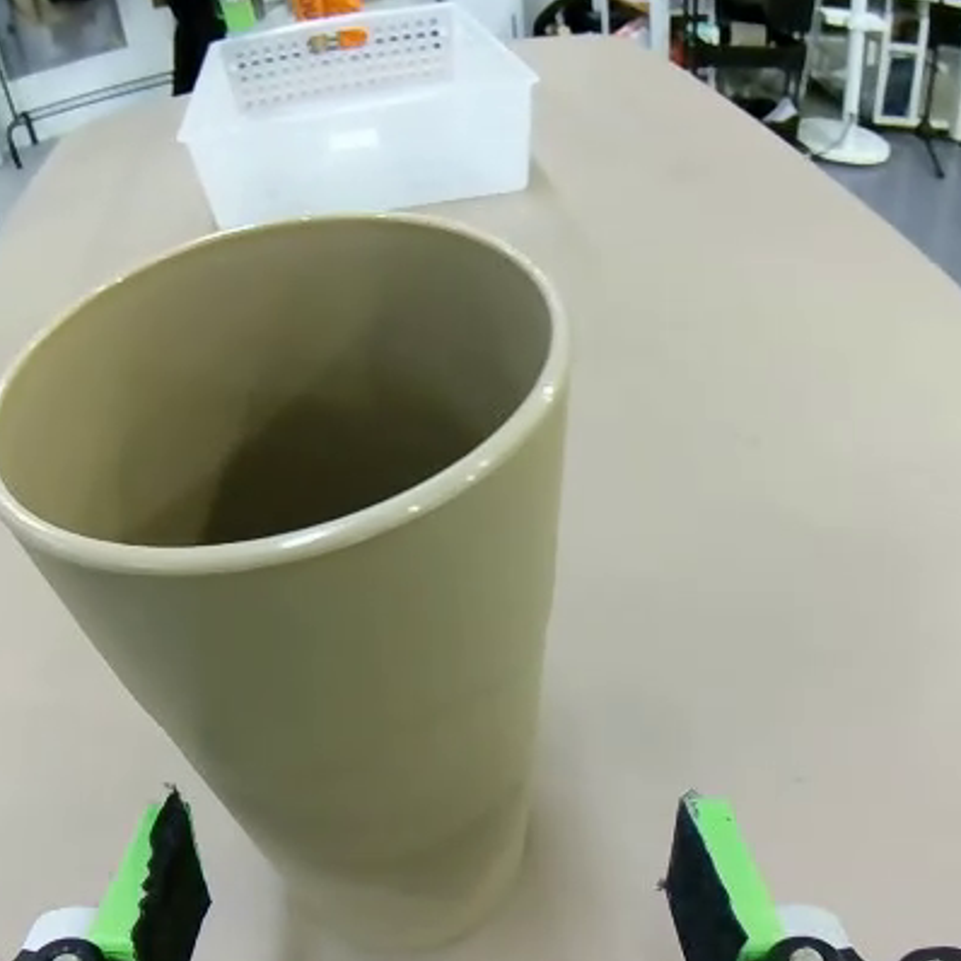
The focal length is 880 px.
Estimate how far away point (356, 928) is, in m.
0.200
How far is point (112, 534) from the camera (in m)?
0.149
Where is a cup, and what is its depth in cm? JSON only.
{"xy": [303, 571], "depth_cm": 9.2}
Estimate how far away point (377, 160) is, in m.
0.470
